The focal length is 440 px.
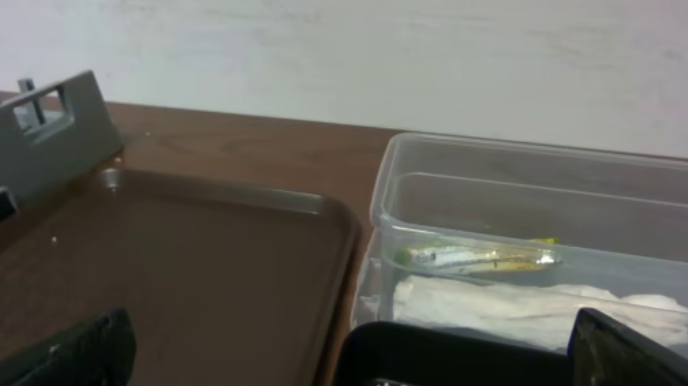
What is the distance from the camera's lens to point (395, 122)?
2.004 feet

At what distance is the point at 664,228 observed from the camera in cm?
34.2

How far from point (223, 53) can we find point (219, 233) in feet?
1.026

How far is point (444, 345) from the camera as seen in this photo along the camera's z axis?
0.258 metres

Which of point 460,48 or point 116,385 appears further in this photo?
point 460,48

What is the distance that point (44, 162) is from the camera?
43.0cm

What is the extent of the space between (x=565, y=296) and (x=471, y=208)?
3.73 inches

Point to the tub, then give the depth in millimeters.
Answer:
(568, 201), 344 millimeters

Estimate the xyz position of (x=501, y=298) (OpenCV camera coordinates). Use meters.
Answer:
(0.109, 0.072, 0.305)

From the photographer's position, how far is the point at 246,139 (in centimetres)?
57.2

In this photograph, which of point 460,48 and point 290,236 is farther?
point 460,48

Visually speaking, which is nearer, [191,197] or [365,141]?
[191,197]

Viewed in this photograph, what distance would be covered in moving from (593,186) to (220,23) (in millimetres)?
485

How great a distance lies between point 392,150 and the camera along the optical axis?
32.1 cm

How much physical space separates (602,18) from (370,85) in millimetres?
282

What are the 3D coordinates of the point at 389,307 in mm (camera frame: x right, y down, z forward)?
(31, 77, 300)

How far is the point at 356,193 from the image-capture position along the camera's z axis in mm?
469

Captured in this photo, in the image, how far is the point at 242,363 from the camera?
0.283 meters
